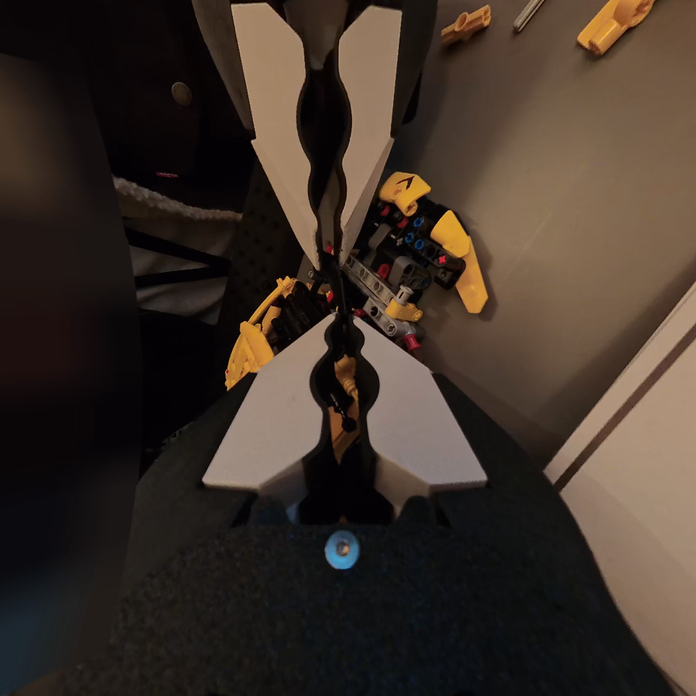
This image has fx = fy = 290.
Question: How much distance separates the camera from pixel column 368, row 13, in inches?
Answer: 4.4 in

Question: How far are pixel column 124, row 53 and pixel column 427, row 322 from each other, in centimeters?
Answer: 29.7 cm

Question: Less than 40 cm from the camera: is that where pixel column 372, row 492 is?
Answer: Yes

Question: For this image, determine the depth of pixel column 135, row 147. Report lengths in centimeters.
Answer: 24.7 cm

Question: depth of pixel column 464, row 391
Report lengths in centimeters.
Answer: 14.7 cm

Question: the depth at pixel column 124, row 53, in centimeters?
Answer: 21.6 cm

